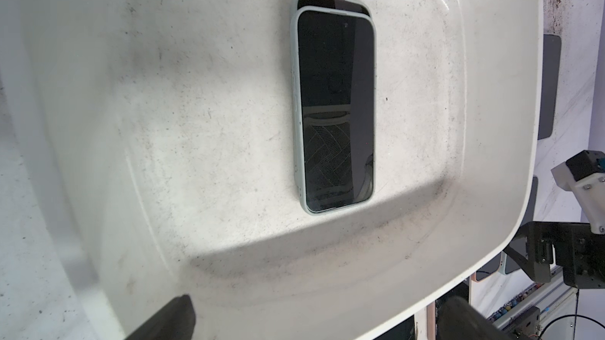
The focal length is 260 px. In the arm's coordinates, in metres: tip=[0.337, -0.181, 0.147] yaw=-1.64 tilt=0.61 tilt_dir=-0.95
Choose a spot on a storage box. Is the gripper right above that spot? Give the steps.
Storage box: at (157, 139)
Going straight down, the gripper lands at: (245, 220)
Offset right in the picture ~ -0.056 m
Offset up in the picture ~ 0.060 m
Picture right, in the arm's axes = (cos(yaw), sin(yaw)) = (cos(-1.64), sin(-1.64)) = (-0.069, -0.998)
Picture up, in the arm's axes = (-sin(yaw), cos(yaw)) = (0.998, -0.069)
Move = offset right * picture right + offset up * picture up = -0.056 * (-0.069, -0.998) + 0.060 * (0.998, -0.069) = (0.064, 0.052) m
Target = tip + move = (0.337, -0.181) + (0.064, 0.052) = (0.401, -0.129) m
Length of the move = sqrt(0.064**2 + 0.052**2) = 0.082 m
Lined up (within 0.02 m)? 0.082 >= 0.02, so no
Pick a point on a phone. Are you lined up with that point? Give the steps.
Phone: at (335, 110)
Going straight down, the gripper lands at: (245, 220)
Offset right in the picture ~ 0.072 m
Offset up in the picture ~ 0.082 m
Picture right, in the arm's axes = (cos(yaw), sin(yaw)) = (cos(-1.64), sin(-1.64)) = (-0.069, -0.998)
Picture up, in the arm's axes = (-sin(yaw), cos(yaw)) = (0.998, -0.069)
Move = offset right * picture right + offset up * picture up = 0.072 * (-0.069, -0.998) + 0.082 * (0.998, -0.069) = (0.077, -0.078) m
Target = tip + move = (0.337, -0.181) + (0.077, -0.078) = (0.414, -0.259) m
Length of the move = sqrt(0.077**2 + (-0.078)**2) = 0.110 m
Lined up (within 0.02 m)? 0.110 >= 0.02, so no
